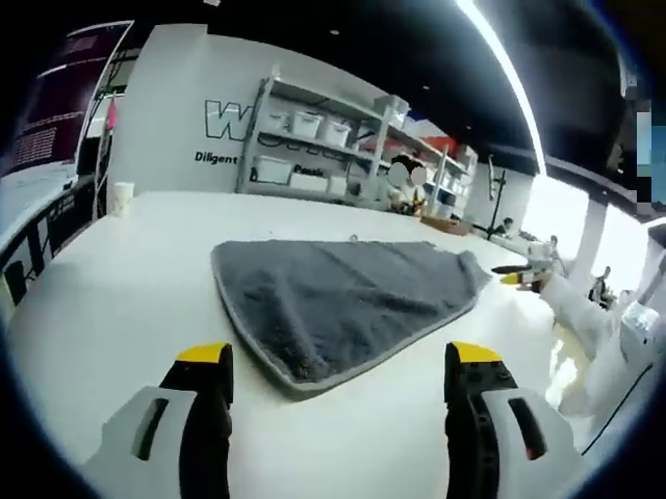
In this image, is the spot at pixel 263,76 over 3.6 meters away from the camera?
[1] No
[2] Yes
1
